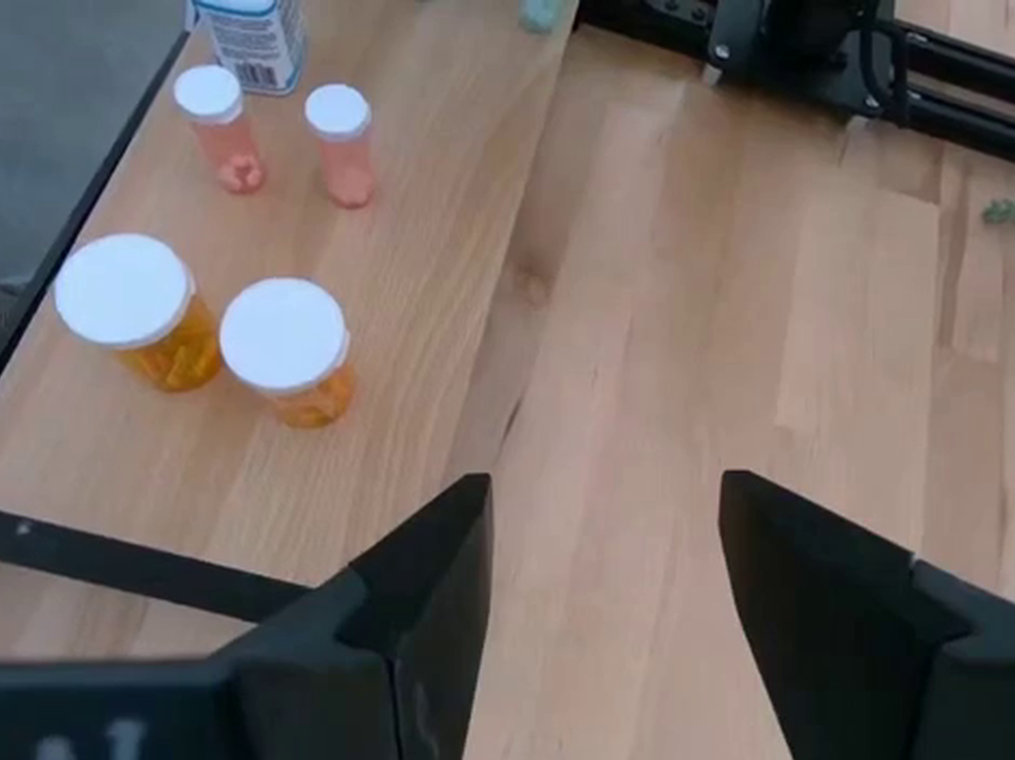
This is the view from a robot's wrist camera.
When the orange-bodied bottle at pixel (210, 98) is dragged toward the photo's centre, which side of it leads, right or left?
right

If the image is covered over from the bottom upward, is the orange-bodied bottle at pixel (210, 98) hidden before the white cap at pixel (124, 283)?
no

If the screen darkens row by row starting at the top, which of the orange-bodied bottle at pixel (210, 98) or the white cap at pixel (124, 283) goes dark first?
the orange-bodied bottle

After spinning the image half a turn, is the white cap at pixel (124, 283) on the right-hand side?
yes

